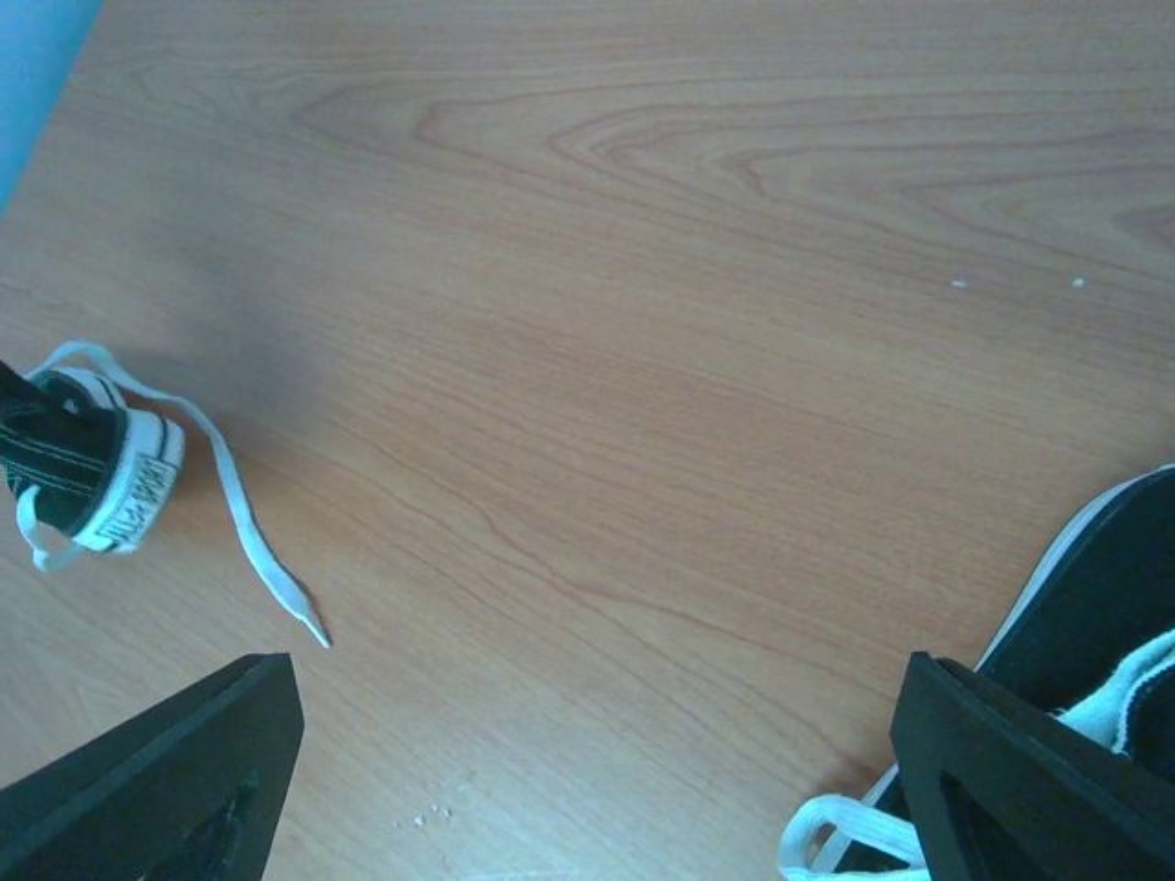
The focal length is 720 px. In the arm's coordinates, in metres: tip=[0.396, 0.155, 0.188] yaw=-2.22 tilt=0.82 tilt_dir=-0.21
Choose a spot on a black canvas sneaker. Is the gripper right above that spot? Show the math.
Black canvas sneaker: at (1084, 650)
Where the gripper would land: (812, 663)
Gap right in the picture: about 0.076 m
Gap up in the picture: about 0.005 m
Picture right, in the arm's axes = (cos(yaw), sin(yaw)) = (cos(-2.22), sin(-2.22)) = (-0.605, -0.797)
Picture up, in the arm's axes = (-sin(yaw), cos(yaw)) = (0.797, -0.605)
Move = gap right * picture right + gap up * picture up = 0.076 * (-0.605, -0.797) + 0.005 * (0.797, -0.605) = (-0.042, -0.064) m
Goal = tip + move = (0.396, 0.155) + (-0.042, -0.064) = (0.354, 0.091) m
Distance to move = sqrt((-0.042)^2 + (-0.064)^2) = 0.077 m
Lined up (within 0.02 m)? 0.077 >= 0.02, so no
